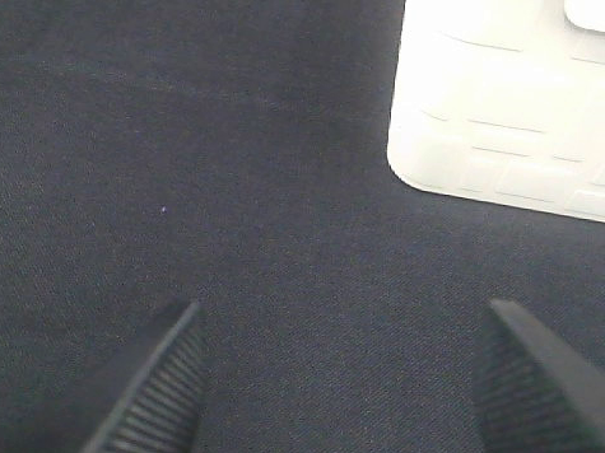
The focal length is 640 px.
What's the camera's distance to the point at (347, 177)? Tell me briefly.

The point at (347, 177) sits about 44.7cm away.

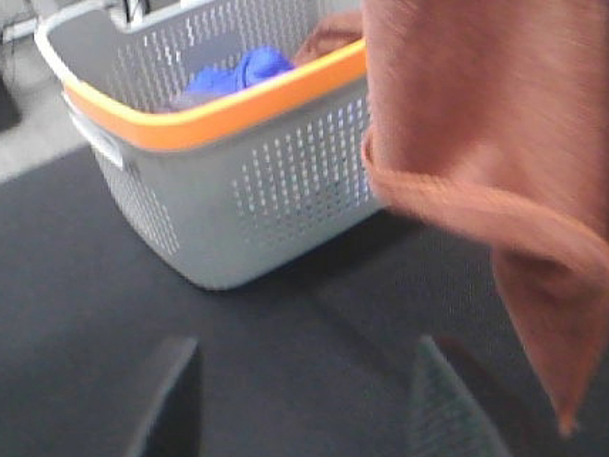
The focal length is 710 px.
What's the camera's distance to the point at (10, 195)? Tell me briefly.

The point at (10, 195) sits about 77.0cm away.

